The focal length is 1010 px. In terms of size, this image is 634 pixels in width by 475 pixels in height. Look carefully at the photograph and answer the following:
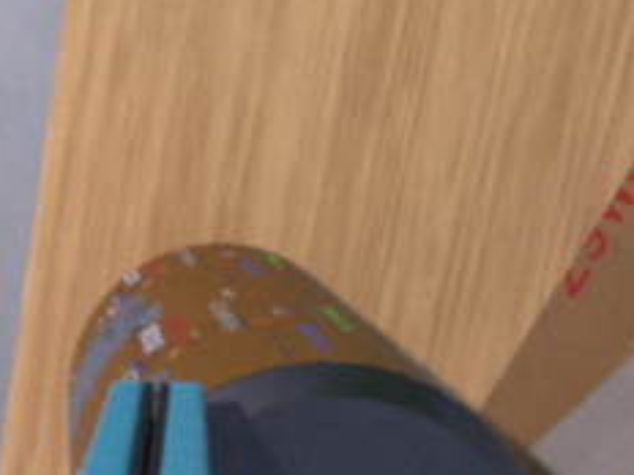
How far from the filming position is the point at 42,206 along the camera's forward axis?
0.239m

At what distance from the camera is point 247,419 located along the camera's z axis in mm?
144

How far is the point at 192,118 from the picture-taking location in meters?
0.244

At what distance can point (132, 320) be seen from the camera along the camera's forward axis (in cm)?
20.3

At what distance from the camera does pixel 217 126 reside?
24.6 centimetres

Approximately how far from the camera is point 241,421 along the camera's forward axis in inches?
5.66

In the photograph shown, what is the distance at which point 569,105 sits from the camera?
26.8 centimetres

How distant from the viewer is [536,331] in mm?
276

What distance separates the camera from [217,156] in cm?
24.7
